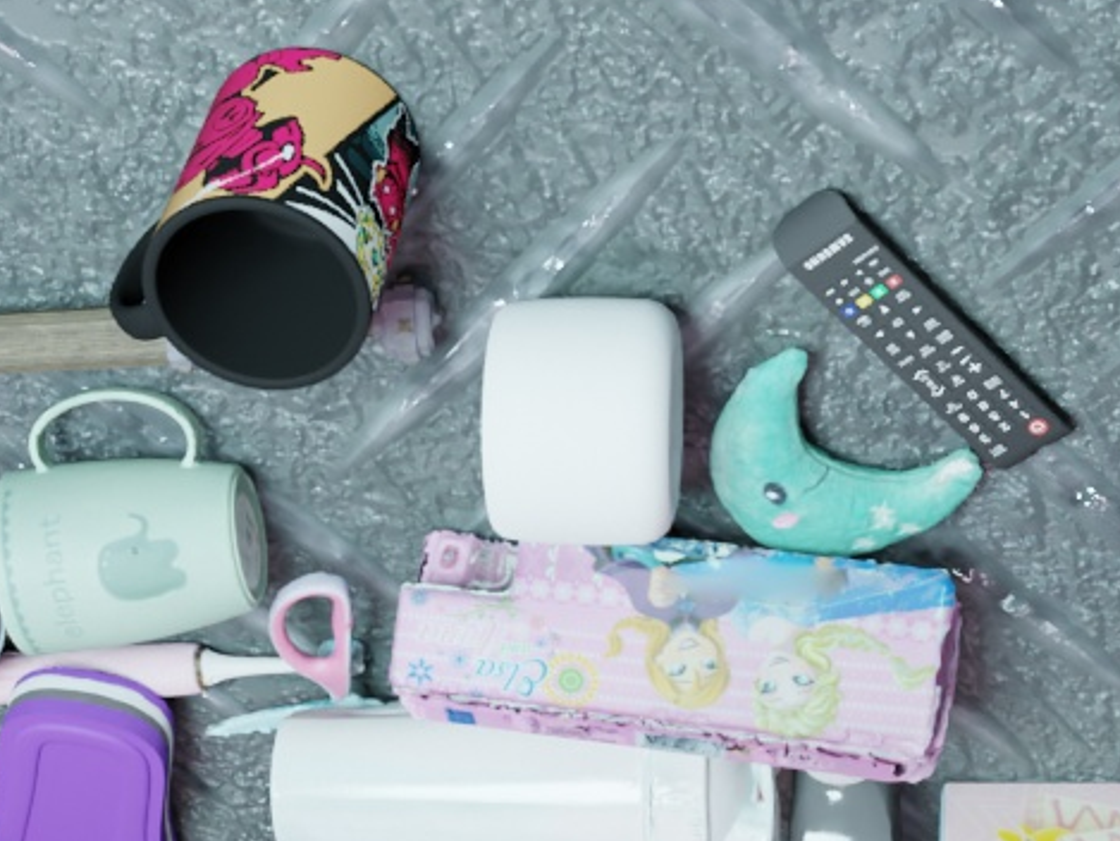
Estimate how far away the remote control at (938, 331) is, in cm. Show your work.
Edges: (794, 209), (1036, 451)
Physical size across the view ≈ 12.9 cm
Size in pixels = √((1036 - 794)² + (451 - 209)²) = 342 px
Focal length ≈ 2190 px
Depth = focal length × physical size / size in pixels = 2190 × 12.9 / 342 = 82.6 cm
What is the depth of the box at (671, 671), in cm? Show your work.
Edges: (396, 606), (955, 682)
Physical size across the view ≈ 23.2 cm
Size in pixels = √((955 - 396)² + (682 - 606)²) = 564 px
Depth = focal length × physical size / size in pixels = 2190 × 23.2 / 564 = 90.1 cm
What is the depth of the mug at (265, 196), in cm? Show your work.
Edges: (362, 64), (208, 373)
Physical size across the view ≈ 12.7 cm
Size in pixels = √((362 - 208)² + (373 - 64)²) = 345 px
Depth = focal length × physical size / size in pixels = 2190 × 12.7 / 345 = 80.6 cm
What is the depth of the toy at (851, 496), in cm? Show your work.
Edges: (737, 383), (955, 512)
Physical size across the view ≈ 10.1 cm
Size in pixels = √((955 - 737)² + (512 - 383)²) = 253 px
Depth = focal length × physical size / size in pixels = 2190 × 10.1 / 253 = 87.4 cm
